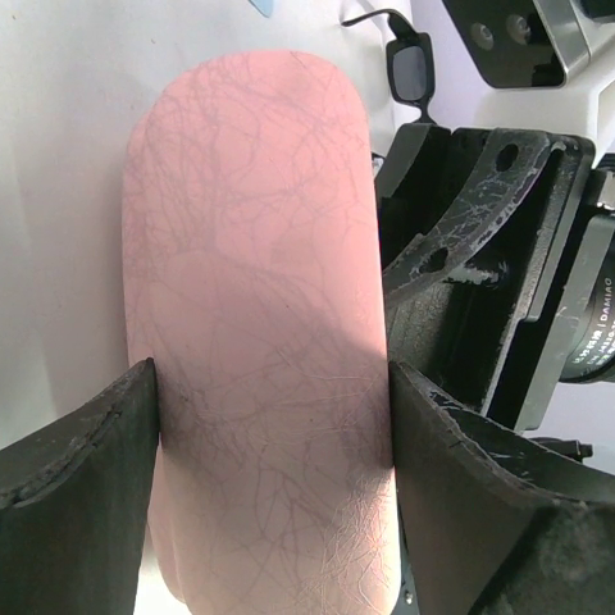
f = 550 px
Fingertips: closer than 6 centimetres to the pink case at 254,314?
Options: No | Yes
Yes
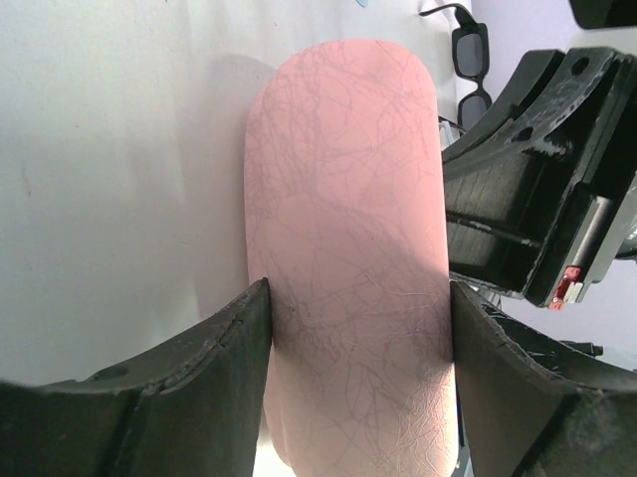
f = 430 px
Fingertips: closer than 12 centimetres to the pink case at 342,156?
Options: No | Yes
Yes
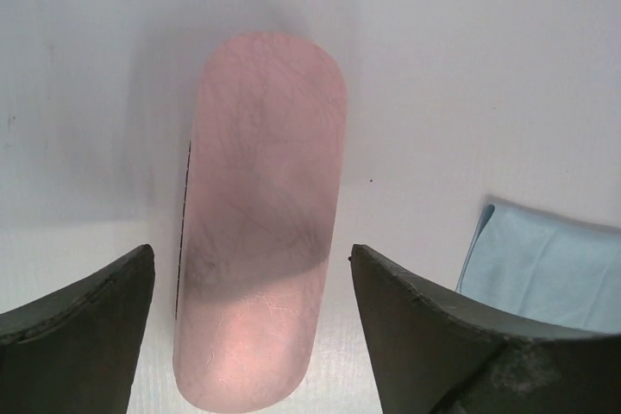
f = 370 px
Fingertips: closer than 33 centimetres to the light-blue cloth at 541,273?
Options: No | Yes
Yes
